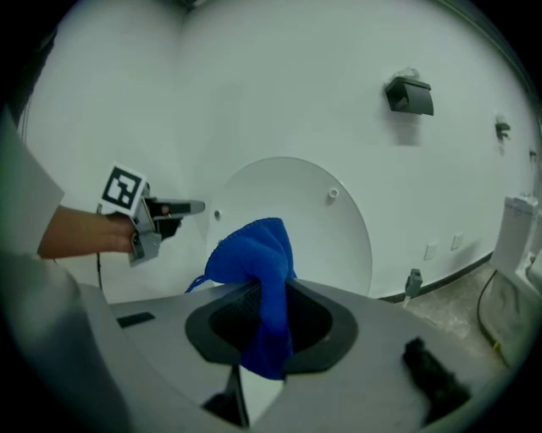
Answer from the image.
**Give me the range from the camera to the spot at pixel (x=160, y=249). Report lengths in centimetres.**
46.8 centimetres

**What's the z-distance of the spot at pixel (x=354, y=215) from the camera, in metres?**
0.216 metres

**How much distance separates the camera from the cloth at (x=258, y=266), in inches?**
3.9 inches

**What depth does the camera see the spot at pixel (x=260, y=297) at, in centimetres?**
9.0 centimetres

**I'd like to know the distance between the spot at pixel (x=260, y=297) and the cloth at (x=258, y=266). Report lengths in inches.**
1.0 inches

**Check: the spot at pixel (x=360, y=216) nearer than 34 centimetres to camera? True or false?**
true

